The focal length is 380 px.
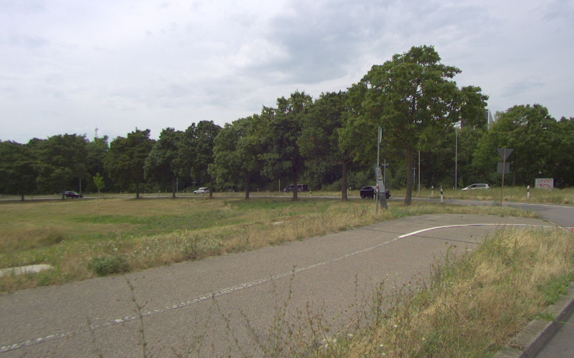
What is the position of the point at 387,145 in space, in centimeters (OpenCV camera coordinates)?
(815, -262, 3048)

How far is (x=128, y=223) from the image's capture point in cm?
4269

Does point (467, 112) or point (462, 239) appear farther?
point (467, 112)

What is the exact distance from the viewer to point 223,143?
54081mm

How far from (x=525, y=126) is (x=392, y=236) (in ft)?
177

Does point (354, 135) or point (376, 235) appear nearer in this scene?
point (376, 235)

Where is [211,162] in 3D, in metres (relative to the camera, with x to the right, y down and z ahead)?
(-11.53, -2.35, 57.21)

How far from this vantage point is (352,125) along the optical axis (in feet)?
81.7

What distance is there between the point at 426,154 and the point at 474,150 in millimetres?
25401

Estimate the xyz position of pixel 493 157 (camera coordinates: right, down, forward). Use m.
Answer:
(33.66, -3.42, 61.06)

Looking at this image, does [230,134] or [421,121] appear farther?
[230,134]

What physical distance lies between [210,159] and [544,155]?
2048 inches

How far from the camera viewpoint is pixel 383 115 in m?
23.4

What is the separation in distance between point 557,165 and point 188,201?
67.7 meters

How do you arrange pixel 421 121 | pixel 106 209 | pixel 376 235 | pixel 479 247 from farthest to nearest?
1. pixel 106 209
2. pixel 421 121
3. pixel 376 235
4. pixel 479 247

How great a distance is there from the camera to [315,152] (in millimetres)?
38635

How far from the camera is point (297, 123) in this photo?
140ft

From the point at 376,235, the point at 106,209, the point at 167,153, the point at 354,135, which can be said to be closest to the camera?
the point at 376,235

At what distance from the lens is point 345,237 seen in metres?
8.69

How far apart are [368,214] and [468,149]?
56.1 m

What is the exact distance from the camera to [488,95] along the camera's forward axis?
79.0 ft

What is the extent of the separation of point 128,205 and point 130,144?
56.2ft

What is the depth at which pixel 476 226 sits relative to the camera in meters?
12.6
